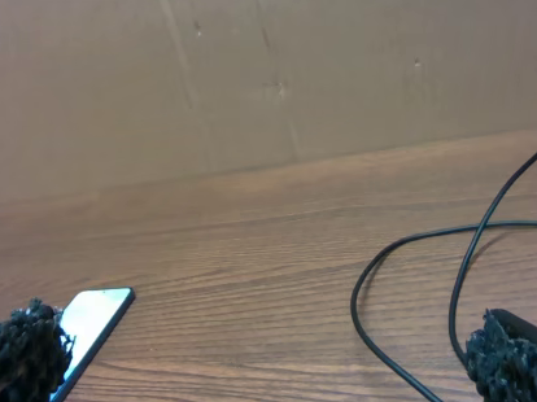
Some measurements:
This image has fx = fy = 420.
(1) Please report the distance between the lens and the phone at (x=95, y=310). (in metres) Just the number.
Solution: 0.433
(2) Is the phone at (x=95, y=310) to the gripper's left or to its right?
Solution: left
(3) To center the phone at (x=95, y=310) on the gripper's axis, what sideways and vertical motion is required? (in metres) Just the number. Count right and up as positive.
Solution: (-0.190, -0.236)
